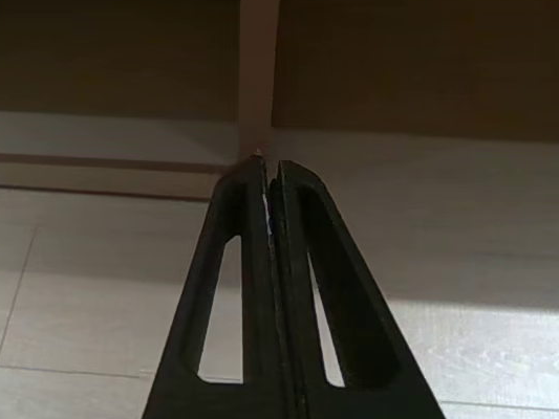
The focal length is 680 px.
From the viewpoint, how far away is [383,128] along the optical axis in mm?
995

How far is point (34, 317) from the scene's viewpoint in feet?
2.603

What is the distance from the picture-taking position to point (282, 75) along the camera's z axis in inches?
41.12

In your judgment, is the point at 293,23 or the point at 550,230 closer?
the point at 550,230

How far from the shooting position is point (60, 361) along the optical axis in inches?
30.04

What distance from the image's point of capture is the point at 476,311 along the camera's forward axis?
0.835 metres

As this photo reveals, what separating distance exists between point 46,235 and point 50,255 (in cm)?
3.3

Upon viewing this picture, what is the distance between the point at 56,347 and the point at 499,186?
1.984 feet

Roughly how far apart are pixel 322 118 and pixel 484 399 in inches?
17.22

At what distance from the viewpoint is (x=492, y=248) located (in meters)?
0.887

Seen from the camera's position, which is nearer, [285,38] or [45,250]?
[45,250]

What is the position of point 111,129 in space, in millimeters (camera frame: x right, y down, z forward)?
(-220, -105, 873)

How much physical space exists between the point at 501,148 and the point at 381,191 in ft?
0.619

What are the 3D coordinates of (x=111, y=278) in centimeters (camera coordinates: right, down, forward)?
(-20.9, 8.4, 83.0)

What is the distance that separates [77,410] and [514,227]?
0.582m

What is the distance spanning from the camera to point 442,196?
0.931m

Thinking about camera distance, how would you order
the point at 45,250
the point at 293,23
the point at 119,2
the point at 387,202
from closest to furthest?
1. the point at 45,250
2. the point at 387,202
3. the point at 119,2
4. the point at 293,23

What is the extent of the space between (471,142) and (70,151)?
54.8cm

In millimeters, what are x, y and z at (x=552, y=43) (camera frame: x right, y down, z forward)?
(419, -259, 1111)

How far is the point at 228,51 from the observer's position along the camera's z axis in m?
0.965

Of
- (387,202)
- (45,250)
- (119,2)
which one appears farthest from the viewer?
(119,2)

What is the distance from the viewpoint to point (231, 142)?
865 mm
